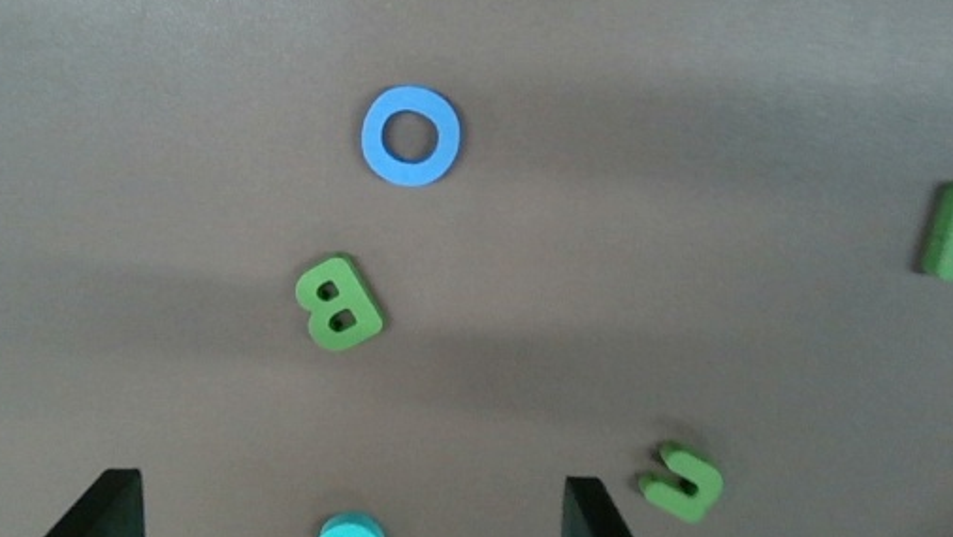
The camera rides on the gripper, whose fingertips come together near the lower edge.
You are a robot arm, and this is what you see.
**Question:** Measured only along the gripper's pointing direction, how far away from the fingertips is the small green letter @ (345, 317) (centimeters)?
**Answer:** 10.3 cm.

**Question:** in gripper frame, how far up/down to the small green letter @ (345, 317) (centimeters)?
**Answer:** Up: 2.4 cm.

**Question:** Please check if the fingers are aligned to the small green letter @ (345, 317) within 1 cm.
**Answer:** No.

